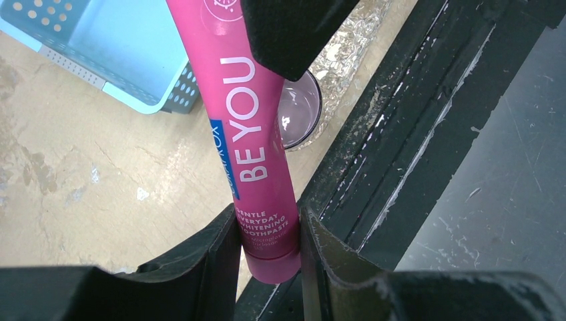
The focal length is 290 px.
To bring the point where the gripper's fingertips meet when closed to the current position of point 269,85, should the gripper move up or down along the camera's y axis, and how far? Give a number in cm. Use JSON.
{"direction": "up", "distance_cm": 4.7}

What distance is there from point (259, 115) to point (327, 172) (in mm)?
284

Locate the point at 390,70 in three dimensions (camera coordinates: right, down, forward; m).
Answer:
(0.130, -0.113, 0.357)

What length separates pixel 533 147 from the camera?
33.8 centimetres

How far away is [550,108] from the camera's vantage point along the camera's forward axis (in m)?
0.34

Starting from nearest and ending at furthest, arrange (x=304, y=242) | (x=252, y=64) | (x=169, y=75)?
(x=252, y=64) < (x=304, y=242) < (x=169, y=75)

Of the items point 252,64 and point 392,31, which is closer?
point 252,64

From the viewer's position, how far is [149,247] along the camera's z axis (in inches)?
14.88

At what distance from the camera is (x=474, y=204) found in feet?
1.13

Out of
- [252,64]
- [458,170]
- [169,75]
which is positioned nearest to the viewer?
[252,64]

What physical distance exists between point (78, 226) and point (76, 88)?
0.607ft

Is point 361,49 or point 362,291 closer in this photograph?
point 362,291

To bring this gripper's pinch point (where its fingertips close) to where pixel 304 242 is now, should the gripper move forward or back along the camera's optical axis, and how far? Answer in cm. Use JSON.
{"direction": "back", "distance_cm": 4.4}

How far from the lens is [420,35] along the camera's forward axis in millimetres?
353

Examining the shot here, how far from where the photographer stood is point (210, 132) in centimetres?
37.1

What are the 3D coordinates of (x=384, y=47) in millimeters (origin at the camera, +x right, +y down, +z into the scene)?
(122, -143, 358)

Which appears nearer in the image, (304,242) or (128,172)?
(304,242)

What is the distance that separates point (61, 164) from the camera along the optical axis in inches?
15.15

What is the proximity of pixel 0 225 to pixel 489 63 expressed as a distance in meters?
0.67

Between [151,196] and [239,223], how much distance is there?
306 mm

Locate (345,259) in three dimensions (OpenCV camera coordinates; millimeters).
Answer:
(16, 27, 78)

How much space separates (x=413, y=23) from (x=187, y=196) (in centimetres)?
35.9

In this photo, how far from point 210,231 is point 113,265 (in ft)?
1.20

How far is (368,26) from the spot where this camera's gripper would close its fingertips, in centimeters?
22.0

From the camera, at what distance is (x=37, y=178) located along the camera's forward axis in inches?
15.25

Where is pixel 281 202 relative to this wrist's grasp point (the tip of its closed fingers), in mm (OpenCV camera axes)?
(5, -9, -39)

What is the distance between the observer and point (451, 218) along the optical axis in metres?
0.35
